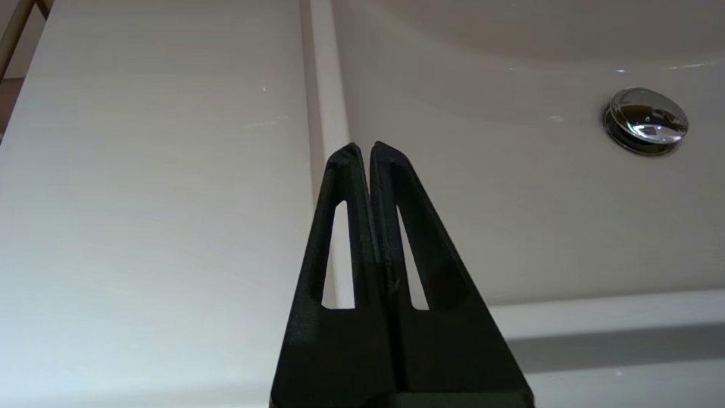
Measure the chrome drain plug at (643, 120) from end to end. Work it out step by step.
True span ~ 6.9 cm
Opposite edges: (612, 98), (677, 144)
Span in the image = sqrt((677 - 612)**2 + (144 - 98)**2) = 80 px
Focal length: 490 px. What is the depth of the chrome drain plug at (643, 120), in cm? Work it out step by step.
Distance = focal length * true span / span in the image = 490 * 6.9 / 80 = 42.3 cm
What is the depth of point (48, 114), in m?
0.35
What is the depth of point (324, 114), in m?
0.29
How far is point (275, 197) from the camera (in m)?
0.32
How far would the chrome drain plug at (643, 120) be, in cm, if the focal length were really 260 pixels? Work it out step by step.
Distance = focal length * true span / span in the image = 260 * 6.9 / 80 = 22.4 cm
